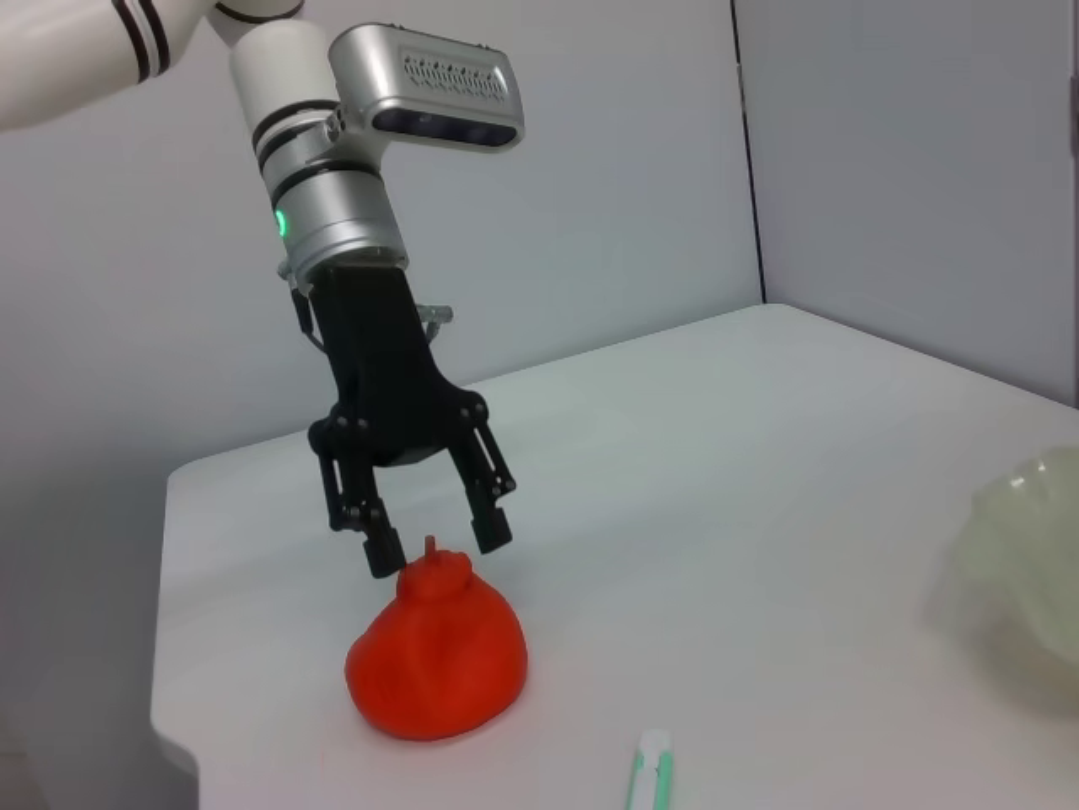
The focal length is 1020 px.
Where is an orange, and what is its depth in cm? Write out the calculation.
Pixel: (435, 648)
Opposite edges: (392, 736), (491, 587)
Size in pixels = √((491 − 392)² + (736 − 587)²) = 179 px
Physical size ≈ 7.9 cm
Depth = focal length × physical size / size in pixels = 1020 × 7.9 / 179 = 45.0 cm
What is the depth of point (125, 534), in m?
0.884
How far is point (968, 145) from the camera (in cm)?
70.9
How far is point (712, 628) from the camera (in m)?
0.514
